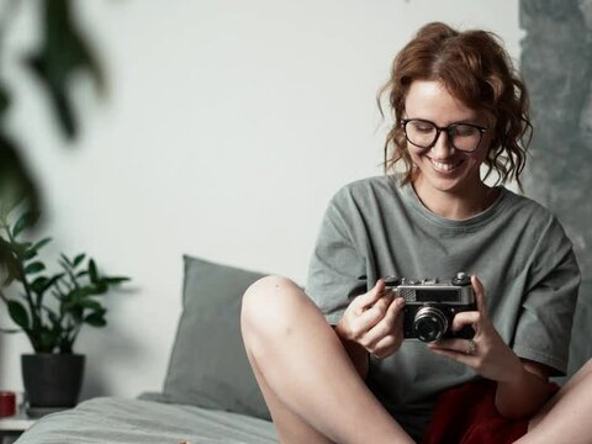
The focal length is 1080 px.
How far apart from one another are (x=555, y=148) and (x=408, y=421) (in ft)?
3.80

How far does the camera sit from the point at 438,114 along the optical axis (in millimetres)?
1741

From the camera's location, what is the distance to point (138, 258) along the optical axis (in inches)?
114

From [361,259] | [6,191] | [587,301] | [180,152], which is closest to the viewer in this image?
[6,191]

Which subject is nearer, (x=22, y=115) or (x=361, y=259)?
(x=361, y=259)

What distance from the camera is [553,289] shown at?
1847 millimetres

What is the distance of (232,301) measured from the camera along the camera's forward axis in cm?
254

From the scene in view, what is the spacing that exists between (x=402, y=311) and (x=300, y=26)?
4.72 ft

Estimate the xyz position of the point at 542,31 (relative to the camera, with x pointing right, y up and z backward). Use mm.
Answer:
(627, 486, -2753)

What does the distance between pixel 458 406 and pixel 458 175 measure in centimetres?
38

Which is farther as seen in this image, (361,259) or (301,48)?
(301,48)

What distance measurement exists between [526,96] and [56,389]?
1378 mm

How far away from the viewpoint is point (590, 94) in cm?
274

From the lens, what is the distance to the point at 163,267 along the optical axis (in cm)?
290

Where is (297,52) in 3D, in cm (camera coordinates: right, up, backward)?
(0, 45, -286)

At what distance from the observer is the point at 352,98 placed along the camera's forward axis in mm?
2852

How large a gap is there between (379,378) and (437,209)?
1.04 ft

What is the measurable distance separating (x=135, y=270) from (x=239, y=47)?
66 centimetres

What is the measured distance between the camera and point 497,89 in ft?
5.87

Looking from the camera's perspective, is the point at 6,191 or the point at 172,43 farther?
the point at 172,43

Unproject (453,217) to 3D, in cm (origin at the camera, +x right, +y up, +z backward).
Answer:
(28, 1, -190)

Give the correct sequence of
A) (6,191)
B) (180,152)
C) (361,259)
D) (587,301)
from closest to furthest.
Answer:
(6,191) < (361,259) < (587,301) < (180,152)

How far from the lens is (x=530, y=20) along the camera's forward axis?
2763 mm
